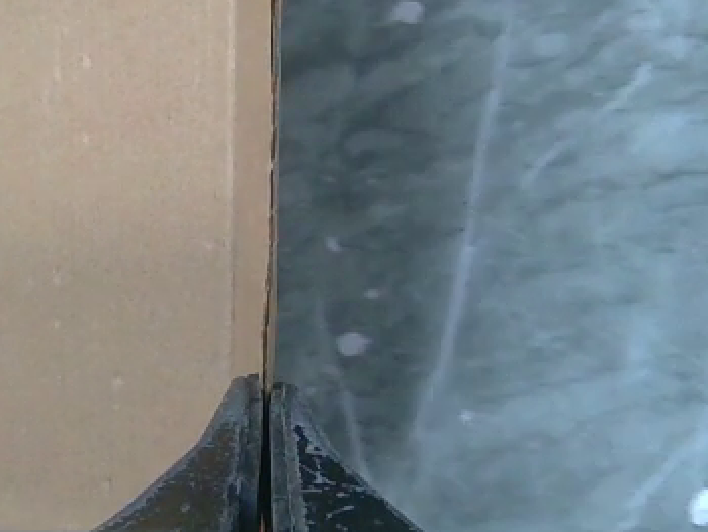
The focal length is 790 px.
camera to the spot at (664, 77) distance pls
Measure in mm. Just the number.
223
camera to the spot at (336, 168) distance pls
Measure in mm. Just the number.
229
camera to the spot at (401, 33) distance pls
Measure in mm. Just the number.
228
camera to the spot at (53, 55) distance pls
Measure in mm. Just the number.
224
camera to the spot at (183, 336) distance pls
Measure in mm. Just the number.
221
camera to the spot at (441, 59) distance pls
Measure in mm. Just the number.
227
